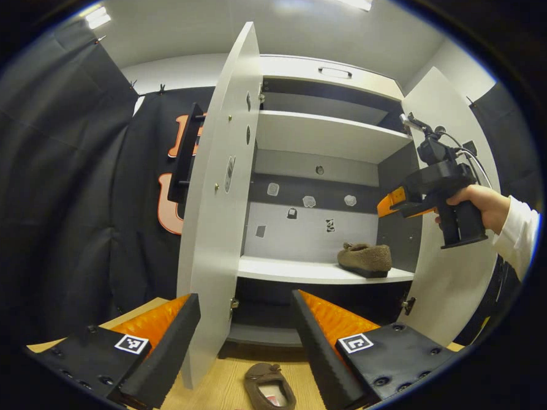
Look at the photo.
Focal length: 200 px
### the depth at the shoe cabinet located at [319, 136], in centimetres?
64.3 centimetres

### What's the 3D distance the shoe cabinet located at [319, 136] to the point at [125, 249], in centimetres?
114.8 centimetres

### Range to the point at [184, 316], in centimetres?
10.0 centimetres

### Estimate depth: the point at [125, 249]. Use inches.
32.9 inches

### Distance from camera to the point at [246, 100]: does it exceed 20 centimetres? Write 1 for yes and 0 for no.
1

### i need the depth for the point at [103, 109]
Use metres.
0.579 metres

